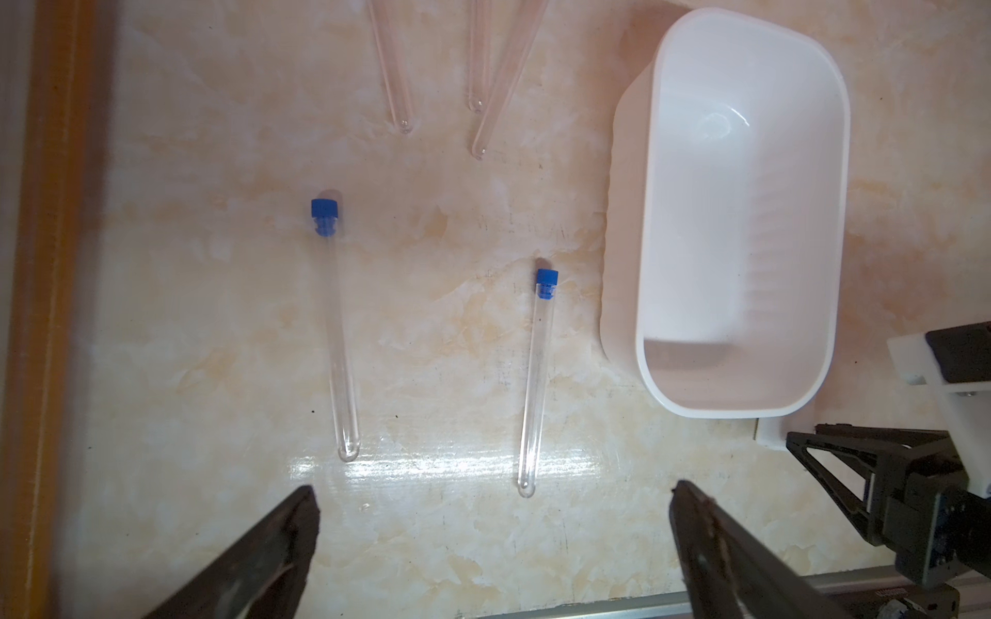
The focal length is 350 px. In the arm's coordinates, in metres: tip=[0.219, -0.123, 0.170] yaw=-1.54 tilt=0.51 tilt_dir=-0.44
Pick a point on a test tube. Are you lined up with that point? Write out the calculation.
Test tube: at (545, 274)
Where the gripper would land: (434, 374)
Gap right in the image ≈ 0.079 m
Gap up in the image ≈ 0.069 m
Image right, in the arm's axes = (cos(yaw), sin(yaw)) = (cos(-1.54), sin(-1.54)) = (0.031, -1.000)
Image up, in the arm's axes = (-sin(yaw), cos(yaw)) = (1.000, 0.031)
Move = gap right × image right + gap up × image up = 0.079 × (0.031, -1.000) + 0.069 × (1.000, 0.031) = (0.071, -0.077) m
New position = tip + move = (0.219, -0.123) + (0.071, -0.077) = (0.290, -0.200) m
Length of the move = √(0.071² + (-0.077)²) = 0.105 m
Lined up (within 0.02 m)? 0.105 ≥ 0.02, so no
